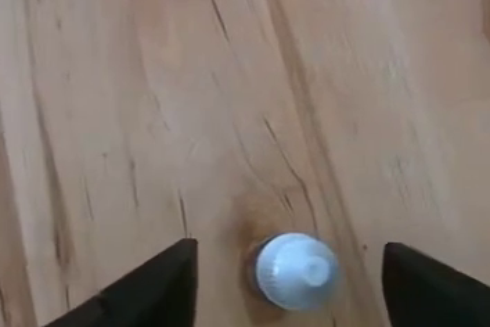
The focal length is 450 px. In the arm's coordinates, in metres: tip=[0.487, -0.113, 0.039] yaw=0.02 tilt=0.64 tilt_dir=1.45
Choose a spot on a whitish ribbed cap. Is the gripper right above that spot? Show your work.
Whitish ribbed cap: pixel (296, 263)
Going straight down, the gripper lands at: (299, 264)
Gap right in the picture ≈ -0.003 m
Gap up in the picture ≈ -0.002 m
Picture right, in the arm's axes = (cos(yaw), sin(yaw)) = (cos(0.02), sin(0.02)) = (1.000, 0.020)
Picture up, in the arm's axes = (-sin(yaw), cos(yaw)) = (-0.020, 1.000)
Move = gap right × picture right + gap up × picture up = -0.003 × (1.000, 0.020) + (-0.002) × (-0.020, 1.000) = (-0.003, -0.002) m
New position = tip + move = (0.487, -0.113) + (-0.003, -0.002) = (0.484, -0.115) m
Length of the move = √((-0.003)² + (-0.002)²) = 0.004 m
Lined up (within 0.02 m)? 0.004 < 0.02, so yes
